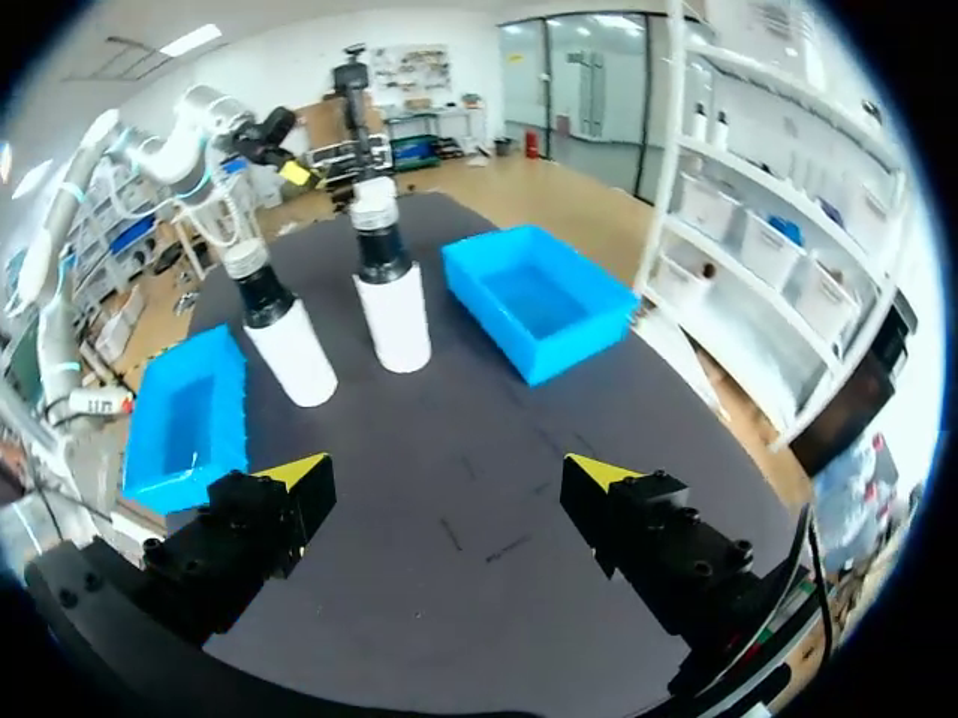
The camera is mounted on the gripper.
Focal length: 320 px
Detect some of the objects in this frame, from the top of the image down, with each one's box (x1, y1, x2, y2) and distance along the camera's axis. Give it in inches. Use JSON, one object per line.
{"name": "red fire extinguisher", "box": [525, 130, 540, 159], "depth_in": 148.2}
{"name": "white storage bin", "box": [677, 174, 739, 241], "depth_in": 38.2}
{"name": "white bottle", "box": [350, 177, 431, 374], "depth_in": 11.2}
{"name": "blue plastic bin", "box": [442, 226, 638, 386], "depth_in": 17.4}
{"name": "white bottle", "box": [223, 239, 338, 407], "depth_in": 10.0}
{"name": "white storage bin", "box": [650, 254, 713, 311], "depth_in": 48.2}

